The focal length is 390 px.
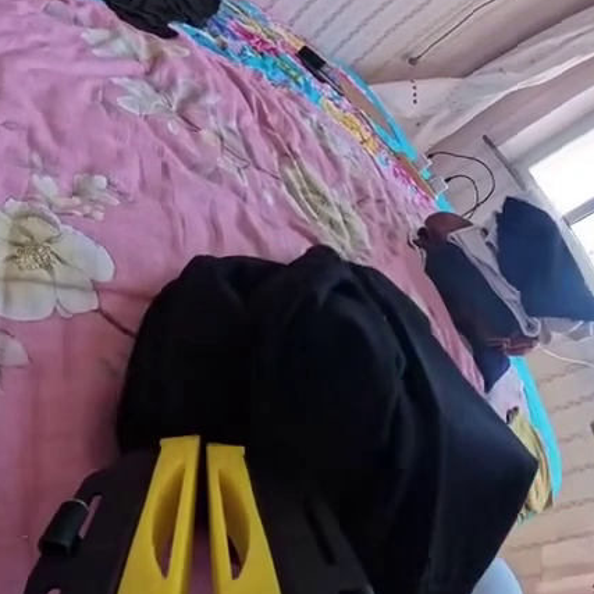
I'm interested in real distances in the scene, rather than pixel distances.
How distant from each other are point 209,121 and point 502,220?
22.66 inches

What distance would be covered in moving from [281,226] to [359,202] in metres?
0.276

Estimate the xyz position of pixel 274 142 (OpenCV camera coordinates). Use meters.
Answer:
(-0.025, -0.236, 0.599)

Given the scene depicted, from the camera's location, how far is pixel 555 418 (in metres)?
1.588

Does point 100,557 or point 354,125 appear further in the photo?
point 354,125

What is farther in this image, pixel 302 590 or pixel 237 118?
pixel 237 118

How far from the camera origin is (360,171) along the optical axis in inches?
31.06

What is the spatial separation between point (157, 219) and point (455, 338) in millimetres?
538

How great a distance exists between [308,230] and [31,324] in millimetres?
366

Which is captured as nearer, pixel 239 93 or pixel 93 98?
pixel 93 98

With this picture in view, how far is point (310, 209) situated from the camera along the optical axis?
546 mm

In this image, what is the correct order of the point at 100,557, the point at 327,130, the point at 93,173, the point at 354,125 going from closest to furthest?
the point at 100,557 → the point at 93,173 → the point at 327,130 → the point at 354,125

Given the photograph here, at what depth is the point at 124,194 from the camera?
29.7 cm

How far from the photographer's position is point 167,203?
0.331 metres

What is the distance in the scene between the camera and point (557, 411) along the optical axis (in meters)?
1.597

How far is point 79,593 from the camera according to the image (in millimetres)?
50

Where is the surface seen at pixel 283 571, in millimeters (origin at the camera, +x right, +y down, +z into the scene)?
(-1, 55, 66)

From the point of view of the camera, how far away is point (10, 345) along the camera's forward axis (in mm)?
167

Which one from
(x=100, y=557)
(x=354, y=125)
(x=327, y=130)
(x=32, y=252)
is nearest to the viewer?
(x=100, y=557)

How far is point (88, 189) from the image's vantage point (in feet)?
0.894

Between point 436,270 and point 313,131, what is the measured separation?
34.0 cm

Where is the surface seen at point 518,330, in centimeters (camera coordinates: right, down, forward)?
(41.2, 3.3, 69.4)

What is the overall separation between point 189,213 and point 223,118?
25.2 centimetres
